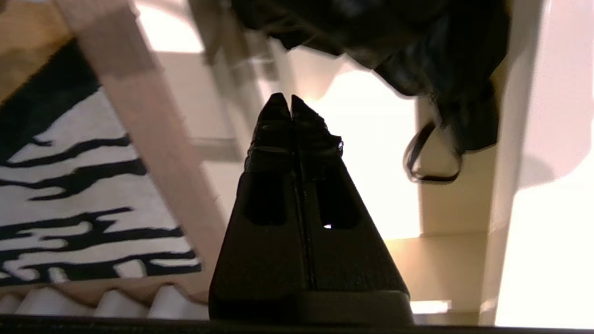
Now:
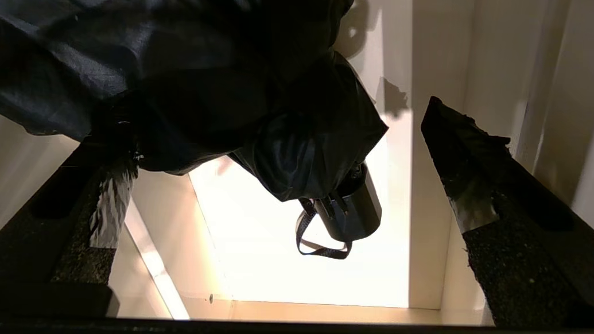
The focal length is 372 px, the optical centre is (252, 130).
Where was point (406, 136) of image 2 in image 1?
hidden
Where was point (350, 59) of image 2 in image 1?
out of view
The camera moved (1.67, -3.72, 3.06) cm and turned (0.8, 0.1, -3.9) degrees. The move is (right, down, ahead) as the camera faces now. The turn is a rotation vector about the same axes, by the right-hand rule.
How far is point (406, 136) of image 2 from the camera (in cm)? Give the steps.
In image 1: hidden, so can't triangulate
Depth by eye ≈ 23.1 cm
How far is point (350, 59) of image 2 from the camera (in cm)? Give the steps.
In image 1: out of view, so can't triangulate
Depth by eye ≈ 21.0 cm
